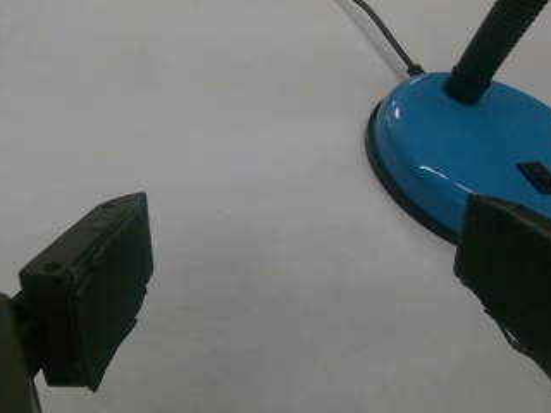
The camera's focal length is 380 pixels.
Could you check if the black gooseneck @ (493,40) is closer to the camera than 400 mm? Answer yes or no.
yes
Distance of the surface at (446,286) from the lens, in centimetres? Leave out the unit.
17.9
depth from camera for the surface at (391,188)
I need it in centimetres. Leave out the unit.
20.7
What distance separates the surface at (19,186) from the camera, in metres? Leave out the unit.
0.173
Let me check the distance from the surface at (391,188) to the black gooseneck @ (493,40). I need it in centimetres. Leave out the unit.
10.0
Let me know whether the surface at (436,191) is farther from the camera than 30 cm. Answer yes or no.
no
